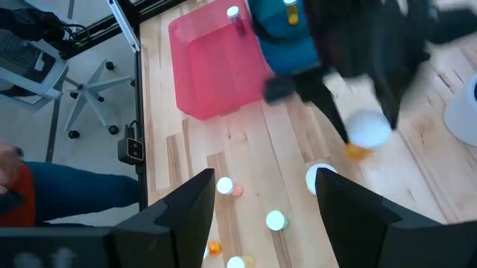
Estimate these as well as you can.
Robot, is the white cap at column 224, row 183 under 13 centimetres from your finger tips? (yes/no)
no
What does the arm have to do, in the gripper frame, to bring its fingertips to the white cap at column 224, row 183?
left: 3.4 centimetres; down: 15.1 centimetres; forward: 23.9 centimetres
